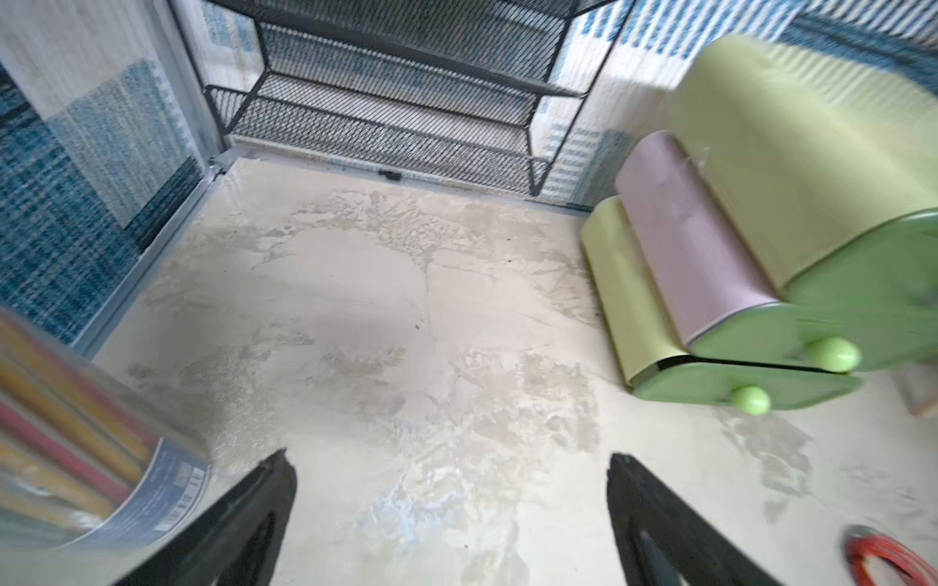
To line the gripper up with the round green knob at pixel 750,399, it needs to move 0.260 metres to the right.
In the pointing direction, the distance still to close between the jaws and the round green knob at pixel 750,399 is 0.150 metres.
